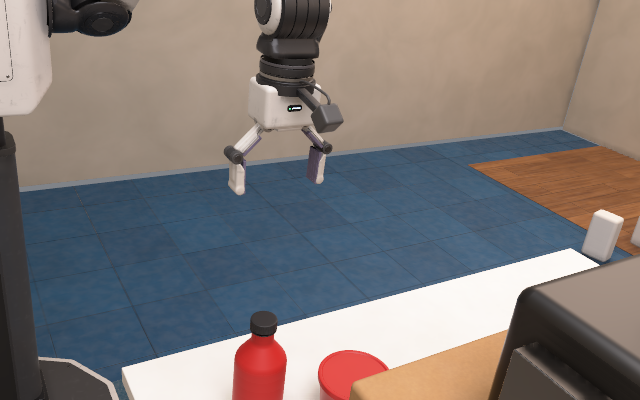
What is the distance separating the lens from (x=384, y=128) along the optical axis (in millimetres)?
4213

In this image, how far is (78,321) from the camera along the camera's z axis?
221.6 centimetres

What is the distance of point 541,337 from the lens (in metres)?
0.562

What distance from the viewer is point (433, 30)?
13.343ft

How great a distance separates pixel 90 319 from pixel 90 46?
4.782ft

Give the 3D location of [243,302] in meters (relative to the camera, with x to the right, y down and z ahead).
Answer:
(-0.306, 0.410, 2.431)

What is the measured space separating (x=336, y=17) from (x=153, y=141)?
1.310m

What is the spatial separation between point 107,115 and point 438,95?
2.295 m

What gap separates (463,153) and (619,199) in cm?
105.1

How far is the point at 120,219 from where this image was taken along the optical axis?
9.615 ft

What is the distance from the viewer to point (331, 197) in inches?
134.57

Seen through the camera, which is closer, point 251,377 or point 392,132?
point 251,377

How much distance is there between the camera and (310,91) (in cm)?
69.0

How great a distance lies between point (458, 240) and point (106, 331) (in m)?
1.767

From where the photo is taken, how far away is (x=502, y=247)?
3097 mm

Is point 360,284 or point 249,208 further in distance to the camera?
point 249,208

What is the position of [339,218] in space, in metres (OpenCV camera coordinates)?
(0.103, 0.097, 3.193)

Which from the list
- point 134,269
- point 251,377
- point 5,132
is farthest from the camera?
point 134,269

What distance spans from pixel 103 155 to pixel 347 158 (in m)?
1.528

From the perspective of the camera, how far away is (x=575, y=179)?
13.393ft

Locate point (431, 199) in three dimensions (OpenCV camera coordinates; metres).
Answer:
(0.651, -0.003, 3.543)

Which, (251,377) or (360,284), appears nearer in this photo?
(251,377)

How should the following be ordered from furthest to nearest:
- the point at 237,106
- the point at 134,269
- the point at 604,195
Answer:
the point at 604,195, the point at 237,106, the point at 134,269
